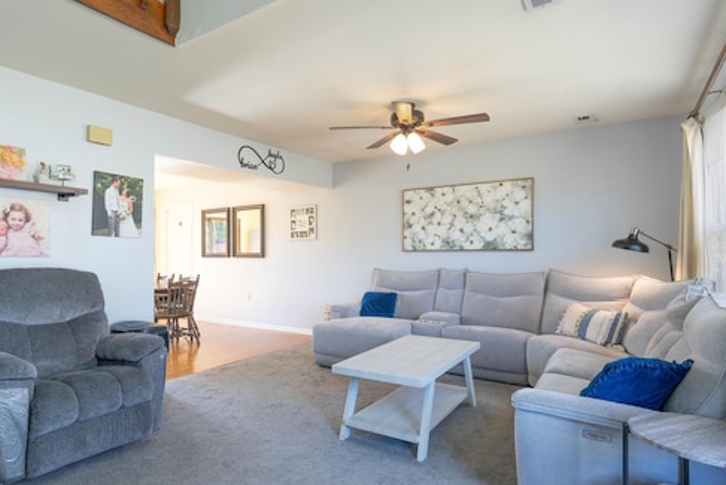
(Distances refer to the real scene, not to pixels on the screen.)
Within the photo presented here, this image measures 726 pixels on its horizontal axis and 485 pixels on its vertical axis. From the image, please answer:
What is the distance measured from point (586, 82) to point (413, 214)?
2.55 metres

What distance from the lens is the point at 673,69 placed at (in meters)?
3.26

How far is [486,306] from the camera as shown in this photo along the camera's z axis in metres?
4.72

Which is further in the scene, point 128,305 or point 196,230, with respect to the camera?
point 196,230

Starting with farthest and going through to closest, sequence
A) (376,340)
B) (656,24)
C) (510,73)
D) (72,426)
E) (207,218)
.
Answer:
1. (207,218)
2. (376,340)
3. (510,73)
4. (656,24)
5. (72,426)

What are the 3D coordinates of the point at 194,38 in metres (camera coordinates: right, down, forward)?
(-0.99, -1.19, 2.52)

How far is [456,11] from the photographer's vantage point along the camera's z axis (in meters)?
2.34

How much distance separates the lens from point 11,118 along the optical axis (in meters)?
2.86

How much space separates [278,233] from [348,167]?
1.47 m

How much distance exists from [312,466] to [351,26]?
94.7 inches

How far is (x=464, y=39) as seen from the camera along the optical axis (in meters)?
2.66

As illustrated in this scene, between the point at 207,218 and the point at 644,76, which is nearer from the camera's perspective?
the point at 644,76

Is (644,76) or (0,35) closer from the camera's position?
(0,35)

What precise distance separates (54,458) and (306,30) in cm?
261

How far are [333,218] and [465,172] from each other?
1907 millimetres

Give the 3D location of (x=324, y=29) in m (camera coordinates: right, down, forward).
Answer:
(-0.22, -1.18, 2.46)

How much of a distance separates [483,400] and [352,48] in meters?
2.75

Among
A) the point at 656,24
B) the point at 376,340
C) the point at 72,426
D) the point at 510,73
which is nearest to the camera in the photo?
the point at 72,426

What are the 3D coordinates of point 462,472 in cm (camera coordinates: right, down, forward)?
(52, 122, 240)

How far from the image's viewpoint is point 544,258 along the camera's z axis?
16.3 feet

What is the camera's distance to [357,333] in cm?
434

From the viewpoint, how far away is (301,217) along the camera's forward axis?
642cm

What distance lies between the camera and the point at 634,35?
2709 millimetres
